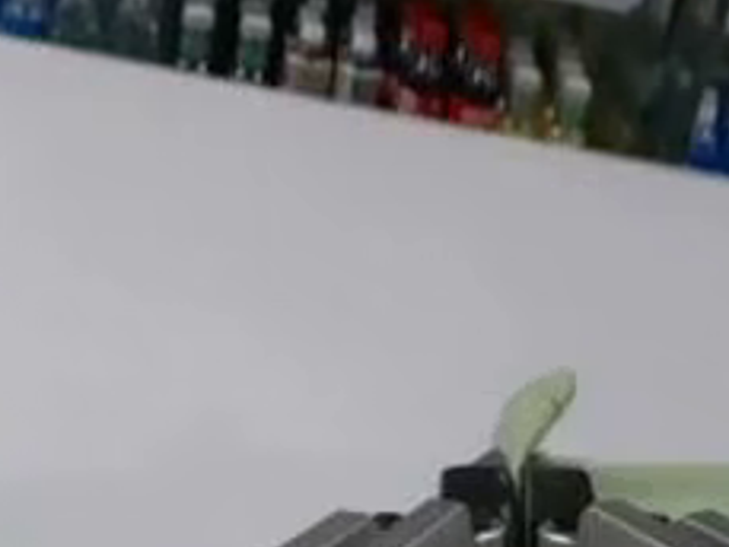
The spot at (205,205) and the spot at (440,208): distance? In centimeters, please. 10.5
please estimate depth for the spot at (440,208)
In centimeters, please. 46.6
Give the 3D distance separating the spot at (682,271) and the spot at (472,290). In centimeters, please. 11.1
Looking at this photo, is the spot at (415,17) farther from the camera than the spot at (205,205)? yes
